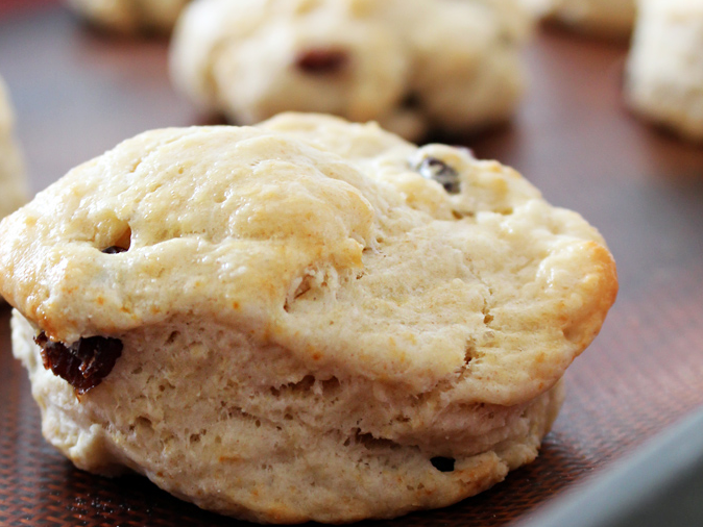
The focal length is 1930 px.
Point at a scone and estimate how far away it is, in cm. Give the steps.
Pixel: (299, 315)
Opposite edges: (4, 294), (600, 324)
Span in the image = √((600 − 4)² + (324 − 294)²) = 597 px
Actual span ≈ 6.9 cm
Depth = focal length × actual span / span in the image = 1930 × 6.9 / 597 = 22.3 cm
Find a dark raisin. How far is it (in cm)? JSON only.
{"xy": [80, 359], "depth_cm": 21.9}
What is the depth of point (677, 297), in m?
0.289
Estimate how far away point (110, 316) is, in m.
0.214
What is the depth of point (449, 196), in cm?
24.4
